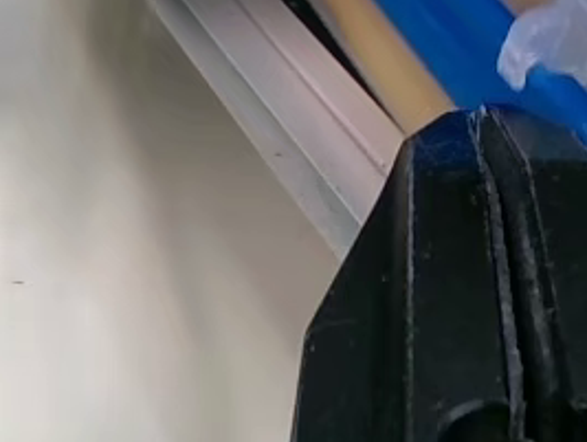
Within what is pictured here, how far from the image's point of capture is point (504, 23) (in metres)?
0.105

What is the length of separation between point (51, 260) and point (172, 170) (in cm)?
3.6

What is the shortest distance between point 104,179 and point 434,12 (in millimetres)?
107

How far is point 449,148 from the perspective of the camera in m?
0.078

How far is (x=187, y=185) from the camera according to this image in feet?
0.675

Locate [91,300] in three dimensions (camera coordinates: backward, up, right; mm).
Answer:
(-181, -15, -39)

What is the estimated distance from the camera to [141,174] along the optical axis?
8.11 inches

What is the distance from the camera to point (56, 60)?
8.98 inches

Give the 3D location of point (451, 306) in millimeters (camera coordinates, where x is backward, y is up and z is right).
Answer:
(-63, -6, 11)

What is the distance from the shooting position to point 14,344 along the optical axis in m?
0.172

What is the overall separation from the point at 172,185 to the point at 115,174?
0.013 meters

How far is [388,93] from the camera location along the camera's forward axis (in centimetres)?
12.7

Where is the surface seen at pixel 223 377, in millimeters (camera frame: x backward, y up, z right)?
(-173, -29, -13)

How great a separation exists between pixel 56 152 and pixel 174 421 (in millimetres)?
73

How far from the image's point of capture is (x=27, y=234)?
0.624 ft

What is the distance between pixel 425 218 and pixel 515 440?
18 mm

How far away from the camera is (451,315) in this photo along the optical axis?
0.062 metres
